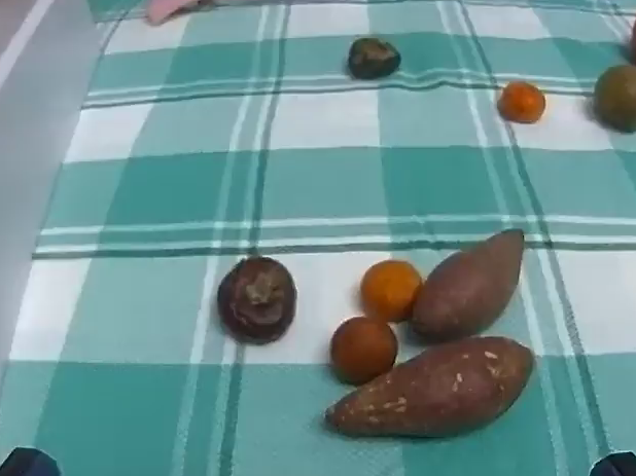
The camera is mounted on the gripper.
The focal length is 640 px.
[request] Is a right pan the correct fix for the sweet potato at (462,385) being off-centre?
(A) yes
(B) no
[reply] A
[request] Nudge the dark wrinkled fruit at (256,292) a little leftward in the picture: are the sweet potato and the dark wrinkled fruit at (256,292) then further apart or closer together?
(A) closer together
(B) further apart
[reply] B
[request] If the picture loses rows of pixels from its top, does the sweet potato outlast the dark wrinkled fruit at (256,292)?
(A) yes
(B) no
[reply] A
